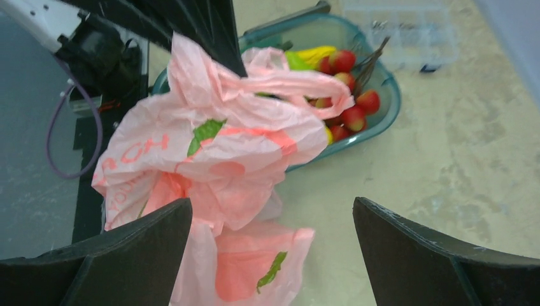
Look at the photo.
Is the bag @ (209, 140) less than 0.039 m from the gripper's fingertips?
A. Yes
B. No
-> B. No
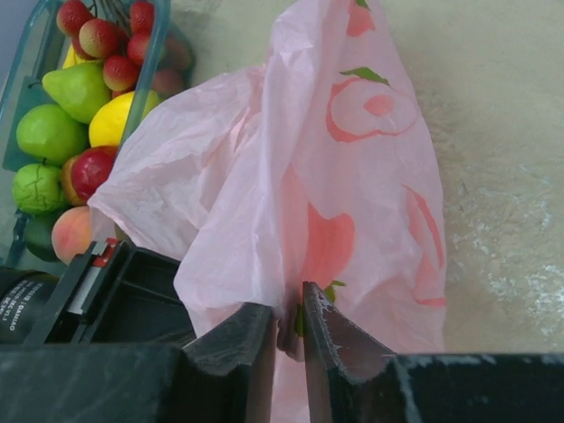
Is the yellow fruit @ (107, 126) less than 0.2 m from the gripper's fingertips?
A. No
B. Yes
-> A. No
